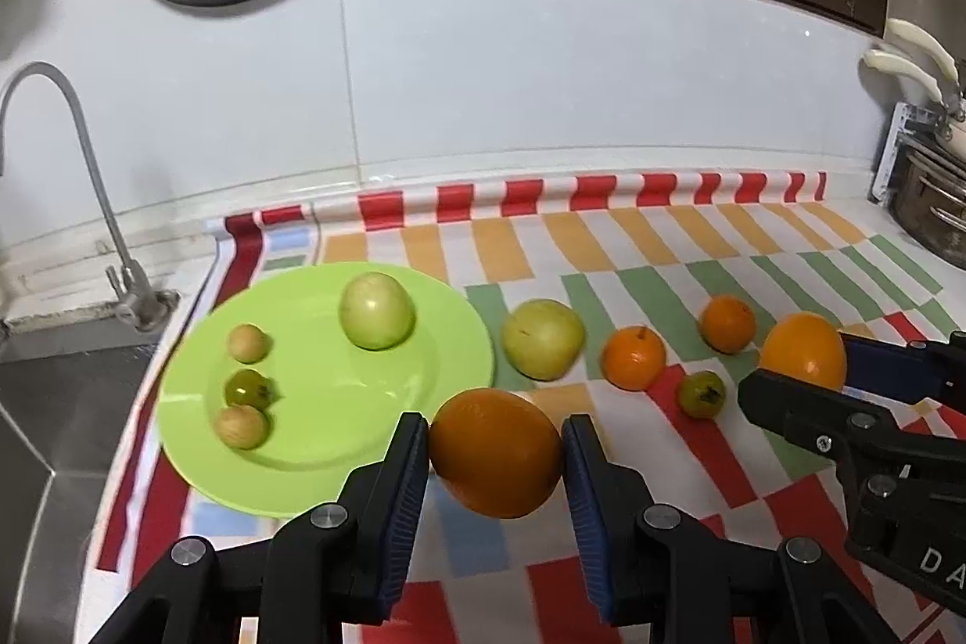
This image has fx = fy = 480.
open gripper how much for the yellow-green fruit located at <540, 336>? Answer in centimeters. 4.7 cm
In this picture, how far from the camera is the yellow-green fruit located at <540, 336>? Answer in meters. 0.274 m
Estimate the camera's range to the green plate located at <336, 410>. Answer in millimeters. 272 mm
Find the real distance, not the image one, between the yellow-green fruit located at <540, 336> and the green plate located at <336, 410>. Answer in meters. 0.129 m
